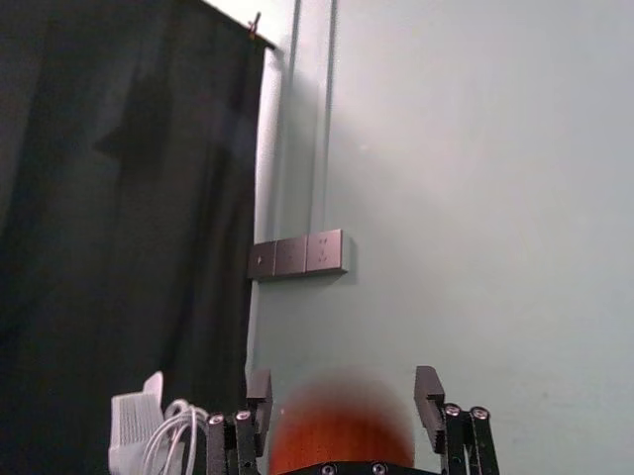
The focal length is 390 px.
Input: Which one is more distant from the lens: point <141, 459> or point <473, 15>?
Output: When point <141, 459> and point <473, 15> are compared by camera distance, the farther is point <473, 15>.
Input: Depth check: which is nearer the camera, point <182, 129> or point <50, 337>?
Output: When point <182, 129> and point <50, 337> are compared by distance to the camera, the closer is point <50, 337>.
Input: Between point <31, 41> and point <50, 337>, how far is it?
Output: The distance of point <50, 337> from point <31, 41> is about 573 mm.
